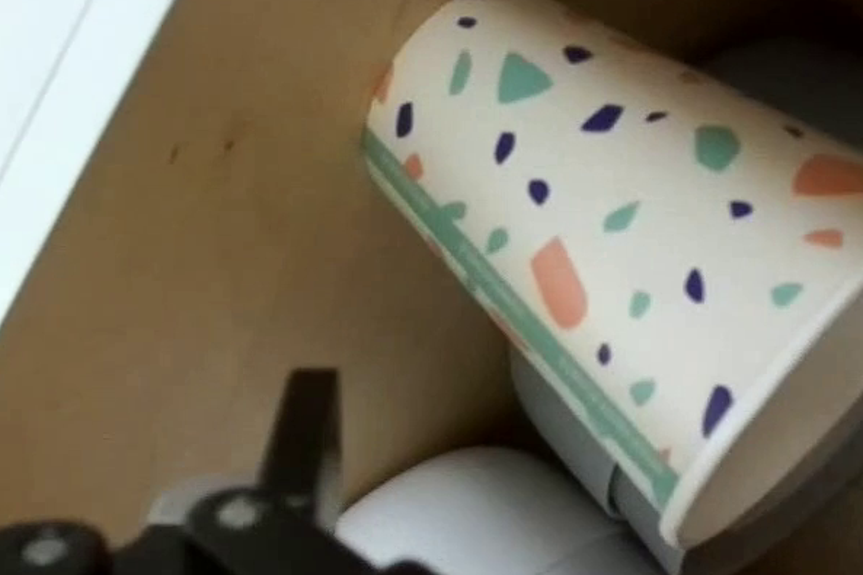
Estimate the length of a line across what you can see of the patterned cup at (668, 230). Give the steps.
Actual span ≈ 12.0 cm
Edge pixels: (434, 16), (854, 399)
Apparent span = √((854 - 434)² + (399 - 16)²) = 568 px
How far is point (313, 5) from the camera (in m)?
0.21
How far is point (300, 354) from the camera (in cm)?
29.9
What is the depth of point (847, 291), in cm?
17.6
